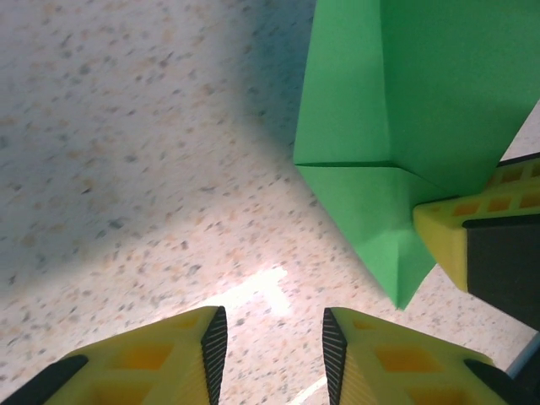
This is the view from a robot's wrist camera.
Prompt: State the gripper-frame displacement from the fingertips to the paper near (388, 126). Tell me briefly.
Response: The move is 5.0 cm to the right, 3.7 cm up and 7.7 cm forward.

